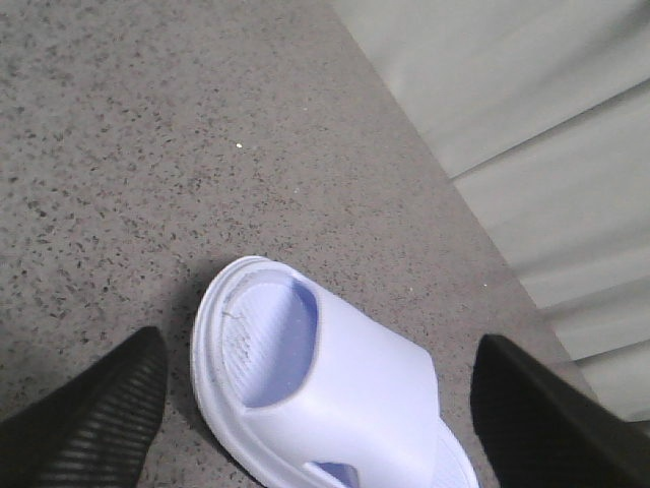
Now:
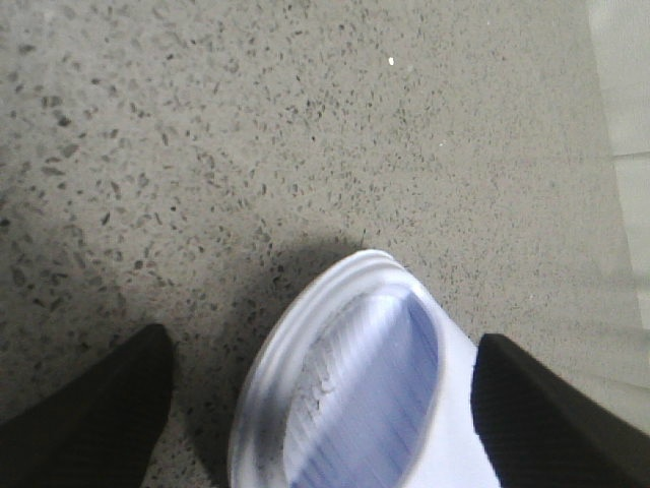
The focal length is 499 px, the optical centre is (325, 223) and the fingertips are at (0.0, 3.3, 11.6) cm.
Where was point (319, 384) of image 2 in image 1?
[242, 339]
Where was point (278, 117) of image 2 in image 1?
[170, 191]
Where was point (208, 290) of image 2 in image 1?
[154, 301]
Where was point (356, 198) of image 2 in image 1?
[242, 234]
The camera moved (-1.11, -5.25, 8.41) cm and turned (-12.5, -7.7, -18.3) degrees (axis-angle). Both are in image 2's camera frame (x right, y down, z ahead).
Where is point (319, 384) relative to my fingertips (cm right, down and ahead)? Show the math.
Match in image 1: (242, 339)
Lens distortion: small
Without the rotation = (242, 339) rotated by (12.5, 7.7, 18.3) degrees = (296, 209)
Shift in y = 209 - 384 = -175 px
Pixels from centre = 209 - 223 = -14 px
Depth = (focal length * move down - pixels from centre * move ahead) / shift = (499 * (-5.25) - (-14) * 8.41) / (-175) = (-2619.75 - (-117.74)) / (-175) = -2502.01 / (-175) = 14.3 cm
Right of the camera = (x - centre x) * depth / focal length = (319 - 325) * 14.3 / 499 = -0.2 cm
Down from the camera = (y - centre y) * depth / focal length = (384 - 223) * 14.3 / 499 = 4.6 cm
From the fingertips = (right, down, depth) - fingertips = (-0.2, 4.6, 14.3) - (0.0, 3.3, 11.6) = (-0.2, 1.3, 2.7) cm
Would closing now pinch that exact spot? no
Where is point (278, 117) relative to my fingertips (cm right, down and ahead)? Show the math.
Match in image 1: (170, 191)
Lens distortion: small
Without the rotation = (170, 191) rotated by (12.5, 7.7, 18.3) degrees = (270, 45)
Shift in y = 45 - 117 = -72 px
Pixels from centre = 45 - 223 = -178 px
Depth = (focal length * move down - pixels from centre * move ahead) / shift = (499 * (-5.25) - (-178) * 8.41) / (-72) = (-2619.75 - (-1496.98)) / (-72) = -1122.77 / (-72) = 15.6 cm
Right of the camera = (x - centre x) * depth / focal length = (278 - 325) * 15.6 / 499 = -1.5 cm
Down from the camera = (y - centre y) * depth / focal length = (117 - 223) * 15.6 / 499 = -3.3 cm
From the fingertips = (right, down, depth) - fingertips = (-1.5, -3.3, 15.6) - (0.0, 3.3, 11.6) = (-1.5, -6.6, 4.0) cm
Would closing now pinch that exact spot? no
